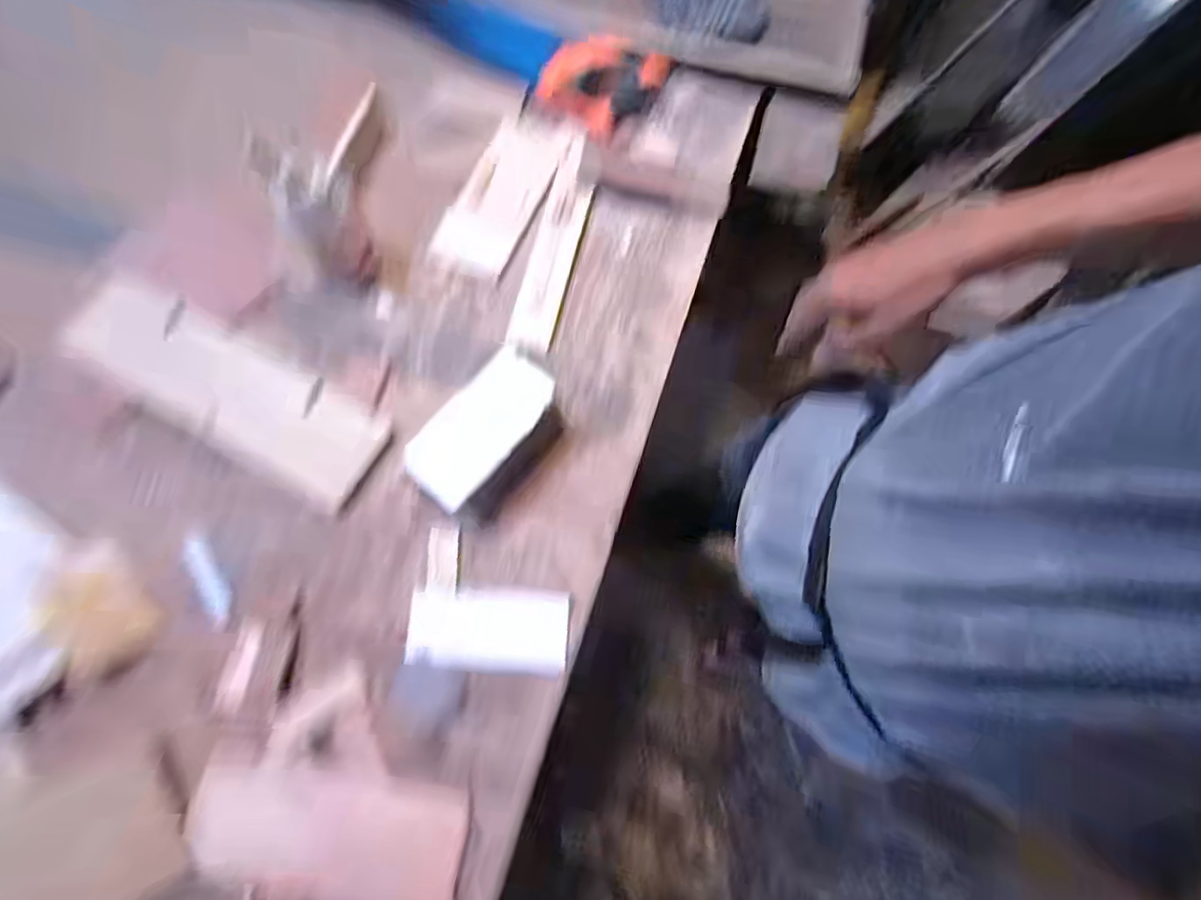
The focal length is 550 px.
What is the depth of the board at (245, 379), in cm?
64.4
